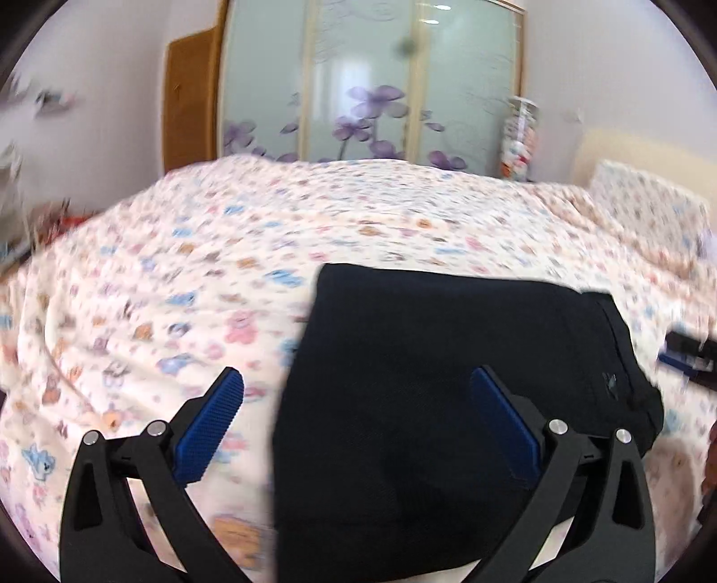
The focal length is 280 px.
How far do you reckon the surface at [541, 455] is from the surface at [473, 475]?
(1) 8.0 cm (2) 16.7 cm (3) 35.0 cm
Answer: (1)
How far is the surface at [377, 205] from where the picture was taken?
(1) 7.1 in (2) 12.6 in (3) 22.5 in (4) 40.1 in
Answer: (3)
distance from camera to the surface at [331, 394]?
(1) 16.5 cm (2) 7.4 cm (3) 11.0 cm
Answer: (1)
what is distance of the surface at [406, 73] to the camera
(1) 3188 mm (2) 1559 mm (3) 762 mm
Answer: (2)
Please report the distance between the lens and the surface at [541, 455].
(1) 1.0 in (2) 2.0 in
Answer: (2)
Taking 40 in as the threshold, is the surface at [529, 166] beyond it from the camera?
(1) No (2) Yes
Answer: (2)
